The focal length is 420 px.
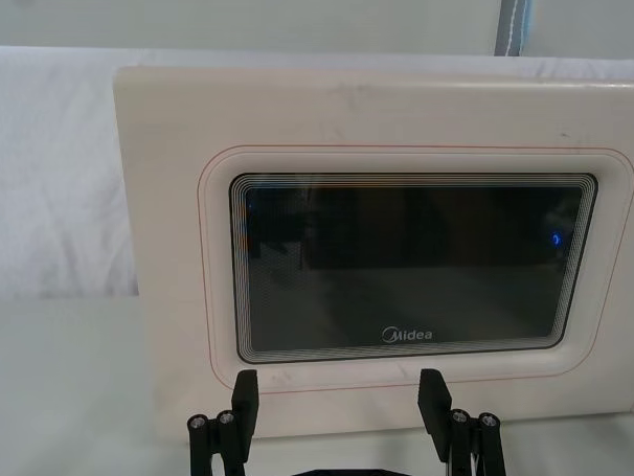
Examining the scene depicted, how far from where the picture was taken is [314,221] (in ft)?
0.799

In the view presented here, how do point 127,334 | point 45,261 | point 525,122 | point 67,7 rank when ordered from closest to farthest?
point 525,122 < point 127,334 < point 45,261 < point 67,7

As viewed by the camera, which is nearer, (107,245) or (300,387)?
(300,387)

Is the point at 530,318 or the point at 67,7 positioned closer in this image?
the point at 530,318

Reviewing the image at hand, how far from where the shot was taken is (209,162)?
0.721 feet

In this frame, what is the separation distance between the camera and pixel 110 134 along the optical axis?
54.1 centimetres

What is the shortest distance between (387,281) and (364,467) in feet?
0.428

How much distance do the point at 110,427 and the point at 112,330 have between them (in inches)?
6.06

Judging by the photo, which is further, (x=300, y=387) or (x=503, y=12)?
(x=503, y=12)

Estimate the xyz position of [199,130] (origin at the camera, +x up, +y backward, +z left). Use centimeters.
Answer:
(5.6, -21.3, 6.1)

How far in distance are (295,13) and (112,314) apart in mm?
580

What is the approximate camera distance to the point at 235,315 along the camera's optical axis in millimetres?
258

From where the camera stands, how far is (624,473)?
0.276 metres

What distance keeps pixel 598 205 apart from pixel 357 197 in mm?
155

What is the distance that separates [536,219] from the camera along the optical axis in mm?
260

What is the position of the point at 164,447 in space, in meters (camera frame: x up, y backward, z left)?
(-0.153, -0.298, 0.111)

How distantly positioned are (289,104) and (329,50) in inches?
23.76

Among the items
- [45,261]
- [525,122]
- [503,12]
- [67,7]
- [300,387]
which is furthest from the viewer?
[503,12]

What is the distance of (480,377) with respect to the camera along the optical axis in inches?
11.37

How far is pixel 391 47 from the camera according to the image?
75.9cm

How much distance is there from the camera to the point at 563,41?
77.8 centimetres

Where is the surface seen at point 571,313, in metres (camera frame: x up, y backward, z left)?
(-0.052, -0.284, -0.176)

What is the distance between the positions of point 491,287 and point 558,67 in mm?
451
